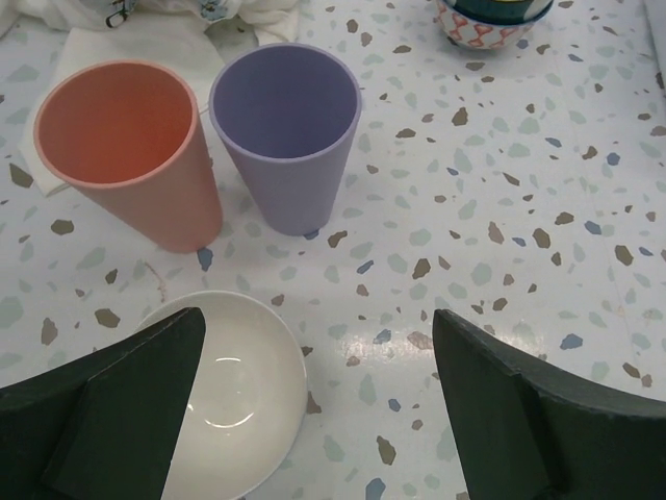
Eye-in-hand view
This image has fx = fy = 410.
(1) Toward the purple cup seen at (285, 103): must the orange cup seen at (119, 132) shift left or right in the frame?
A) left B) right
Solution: B
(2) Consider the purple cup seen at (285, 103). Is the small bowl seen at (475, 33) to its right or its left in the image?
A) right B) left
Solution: A
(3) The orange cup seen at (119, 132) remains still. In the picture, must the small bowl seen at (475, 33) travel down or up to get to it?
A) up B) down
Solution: B
